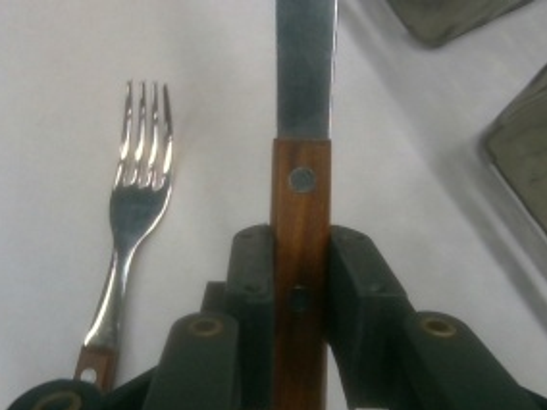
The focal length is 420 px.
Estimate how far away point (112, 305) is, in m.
0.166
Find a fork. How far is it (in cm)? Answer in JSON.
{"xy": [141, 189], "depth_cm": 17.7}
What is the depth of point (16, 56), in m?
0.195
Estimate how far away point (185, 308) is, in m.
0.165
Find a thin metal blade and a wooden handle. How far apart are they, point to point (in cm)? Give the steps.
Thin metal blade: pixel (305, 108), depth ≈ 8.8 cm
Wooden handle: pixel (95, 368), depth ≈ 15.4 cm
Difference across the image ≈ 10.4 cm
Depth difference = 15.4 − 8.8 = 6.6 cm
Distance = √(difference across the image² + depth difference²) = √(10.4² + 6.6²) = 12.3 cm
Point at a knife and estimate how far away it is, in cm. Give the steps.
Location: (293, 318)
Edge pixels: (274, 230), (327, 231)
Span in pixels = √((327 − 274)² + (231 − 230)²) = 53 px
Physical span ≈ 1.1 cm
Depth = focal length × physical span / span in pixels = 420 × 1.1 / 53 = 8.7 cm
